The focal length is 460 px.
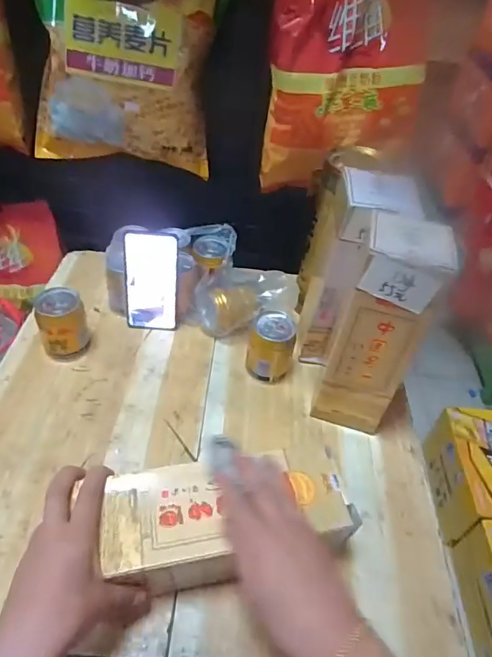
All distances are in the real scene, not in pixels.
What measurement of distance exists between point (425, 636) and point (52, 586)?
35.7cm

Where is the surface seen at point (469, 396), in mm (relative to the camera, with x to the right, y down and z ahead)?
(691, 206, 1438)

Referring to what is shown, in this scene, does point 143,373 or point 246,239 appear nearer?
point 143,373

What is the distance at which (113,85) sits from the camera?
0.636 m

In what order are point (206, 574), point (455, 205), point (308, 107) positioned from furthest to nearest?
point (455, 205) > point (308, 107) > point (206, 574)

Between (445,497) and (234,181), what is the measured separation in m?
0.874

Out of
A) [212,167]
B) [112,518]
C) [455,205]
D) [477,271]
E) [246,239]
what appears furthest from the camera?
[455,205]

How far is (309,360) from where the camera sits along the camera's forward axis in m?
0.712

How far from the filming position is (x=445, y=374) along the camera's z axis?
58.04 inches

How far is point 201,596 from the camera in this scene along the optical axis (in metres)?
0.481

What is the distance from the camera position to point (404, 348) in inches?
20.71

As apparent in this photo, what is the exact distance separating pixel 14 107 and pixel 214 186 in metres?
0.378

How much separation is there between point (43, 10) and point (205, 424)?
59.9 cm

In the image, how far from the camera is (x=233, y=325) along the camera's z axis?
68.9 cm

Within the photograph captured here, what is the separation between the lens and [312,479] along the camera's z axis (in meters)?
0.486

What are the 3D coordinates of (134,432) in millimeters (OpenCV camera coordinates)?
(-143, 133, 602)

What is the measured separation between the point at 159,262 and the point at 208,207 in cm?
33.1

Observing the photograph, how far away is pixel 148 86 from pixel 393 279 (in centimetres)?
45.1

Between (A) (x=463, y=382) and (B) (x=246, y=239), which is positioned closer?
(B) (x=246, y=239)

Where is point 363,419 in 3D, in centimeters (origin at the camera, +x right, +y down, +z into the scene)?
(15.3, 11.7, 60.6)

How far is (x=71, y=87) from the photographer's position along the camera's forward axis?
0.636 m

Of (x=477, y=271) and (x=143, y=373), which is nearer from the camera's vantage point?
(x=143, y=373)

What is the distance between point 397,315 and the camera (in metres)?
0.498
